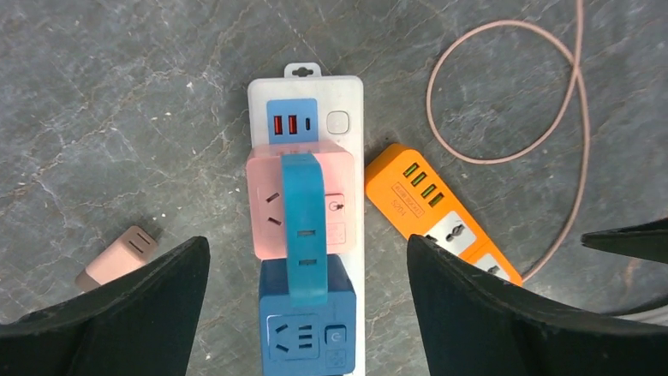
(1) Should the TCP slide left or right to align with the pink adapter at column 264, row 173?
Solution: Left, judging by the image.
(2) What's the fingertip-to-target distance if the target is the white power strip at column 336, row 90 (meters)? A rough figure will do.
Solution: That's about 0.14 m.
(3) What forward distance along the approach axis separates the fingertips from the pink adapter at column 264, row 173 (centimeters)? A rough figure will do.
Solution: 6 cm along the approach axis.
